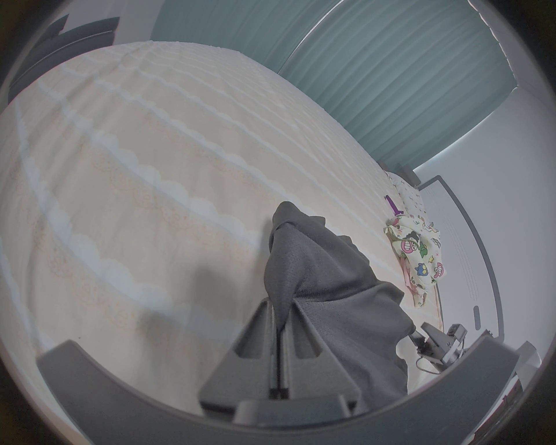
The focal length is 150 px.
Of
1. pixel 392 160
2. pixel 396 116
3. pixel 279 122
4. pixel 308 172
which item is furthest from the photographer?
pixel 392 160

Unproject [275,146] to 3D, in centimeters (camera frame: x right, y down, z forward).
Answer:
(-0.2, -12.1, 22.4)

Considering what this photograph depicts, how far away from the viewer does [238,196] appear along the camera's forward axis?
14.3cm

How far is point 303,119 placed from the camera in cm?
39.8

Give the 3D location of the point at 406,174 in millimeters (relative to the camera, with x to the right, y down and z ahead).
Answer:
(1362, -503, 1224)

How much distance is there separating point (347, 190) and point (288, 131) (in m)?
0.183

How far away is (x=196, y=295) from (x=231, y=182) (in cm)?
10.6

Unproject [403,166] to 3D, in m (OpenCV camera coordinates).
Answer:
(1.415, -0.627, 1.308)

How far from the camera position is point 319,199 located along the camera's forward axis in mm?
225

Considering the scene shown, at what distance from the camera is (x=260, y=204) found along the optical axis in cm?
15.4

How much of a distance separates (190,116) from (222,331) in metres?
0.234

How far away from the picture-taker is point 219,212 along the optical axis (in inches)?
4.87

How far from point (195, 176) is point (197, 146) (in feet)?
0.144

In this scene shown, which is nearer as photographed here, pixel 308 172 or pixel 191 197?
pixel 191 197

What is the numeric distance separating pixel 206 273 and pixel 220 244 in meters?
0.025

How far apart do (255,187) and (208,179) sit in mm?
50

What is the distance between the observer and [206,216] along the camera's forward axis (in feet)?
0.378

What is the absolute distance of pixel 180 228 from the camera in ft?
0.325

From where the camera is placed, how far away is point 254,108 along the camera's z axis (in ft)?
0.829

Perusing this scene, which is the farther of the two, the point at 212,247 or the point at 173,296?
the point at 212,247

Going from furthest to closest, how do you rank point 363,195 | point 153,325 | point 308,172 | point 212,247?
1. point 363,195
2. point 308,172
3. point 212,247
4. point 153,325

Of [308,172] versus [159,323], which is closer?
[159,323]

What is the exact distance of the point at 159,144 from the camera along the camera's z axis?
0.374ft
